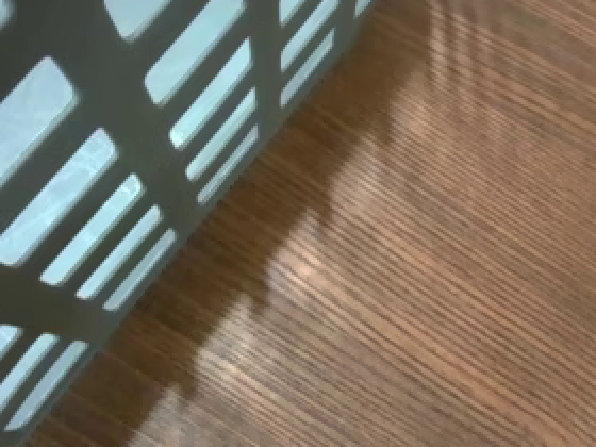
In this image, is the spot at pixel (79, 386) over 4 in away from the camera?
Yes
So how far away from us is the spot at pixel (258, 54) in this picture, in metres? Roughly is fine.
0.17 m
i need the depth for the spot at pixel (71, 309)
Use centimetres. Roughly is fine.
18 cm
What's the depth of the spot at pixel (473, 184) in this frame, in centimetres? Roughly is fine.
24 cm
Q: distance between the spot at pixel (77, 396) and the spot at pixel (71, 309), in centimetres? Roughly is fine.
7 cm
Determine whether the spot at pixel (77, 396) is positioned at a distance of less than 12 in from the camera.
Yes
